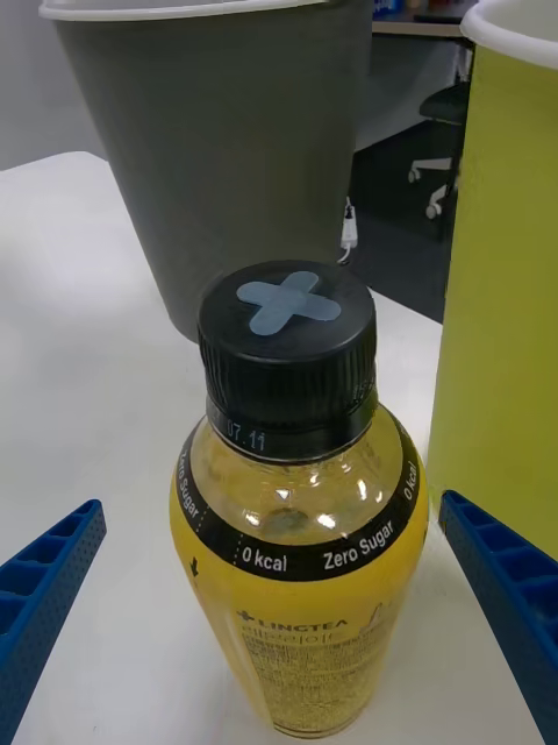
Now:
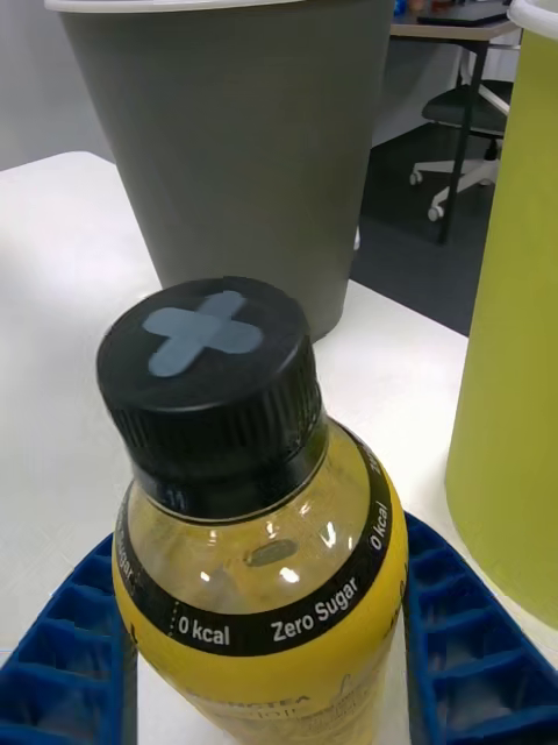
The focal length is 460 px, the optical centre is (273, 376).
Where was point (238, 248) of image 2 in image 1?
[230, 246]
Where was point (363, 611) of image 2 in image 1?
moved
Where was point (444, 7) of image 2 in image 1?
[440, 5]
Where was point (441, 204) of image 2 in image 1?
[438, 201]
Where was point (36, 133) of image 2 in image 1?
[35, 133]
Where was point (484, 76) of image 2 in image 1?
hidden
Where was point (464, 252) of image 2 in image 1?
hidden
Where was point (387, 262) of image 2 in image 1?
[385, 260]
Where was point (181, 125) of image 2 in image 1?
[173, 127]
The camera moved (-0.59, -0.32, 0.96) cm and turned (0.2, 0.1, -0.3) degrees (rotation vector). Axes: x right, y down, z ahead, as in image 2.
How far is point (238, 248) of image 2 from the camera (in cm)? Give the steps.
Match in image 1: (230, 246)
Lens distortion: small
Without the rotation = (230, 246) rotated by (-0.2, -0.1, 0.3) degrees = (230, 247)
Shift in x = 230 - 238 = -8 px, too small to triangulate
Depth: about 29.4 cm
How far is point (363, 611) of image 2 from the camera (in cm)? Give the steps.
Match in image 1: it moved, so can't triangulate
Depth: about 9.1 cm
